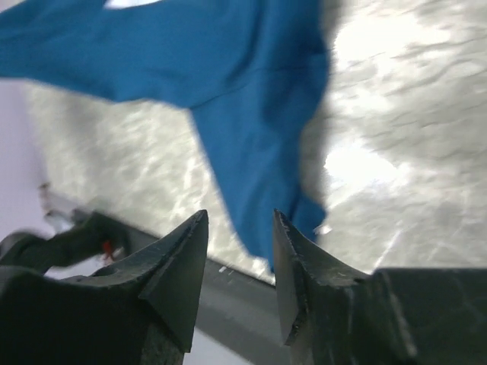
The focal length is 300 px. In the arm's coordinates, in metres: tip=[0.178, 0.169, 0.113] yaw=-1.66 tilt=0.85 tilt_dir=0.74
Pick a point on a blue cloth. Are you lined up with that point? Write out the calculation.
Blue cloth: pixel (244, 62)
Where the gripper would land if lowered straight down: (334, 169)
Offset right in the image ≈ -0.072 m
Offset up in the image ≈ 0.077 m
Image right, in the arm's axes = (cos(yaw), sin(yaw)) = (cos(-1.66), sin(-1.66)) = (-0.089, -0.996)
Image up, in the arm's axes = (-sin(yaw), cos(yaw)) = (0.996, -0.089)
Move = offset right · image right + offset up · image up = -0.072 · (-0.089, -0.996) + 0.077 · (0.996, -0.089) = (0.083, 0.065) m
Target = tip + move = (0.178, 0.169) + (0.083, 0.065) = (0.261, 0.234) m
Length of the move = √(0.083² + 0.065²) = 0.105 m
Lined up (within 0.02 m)? 0.105 ≥ 0.02, so no
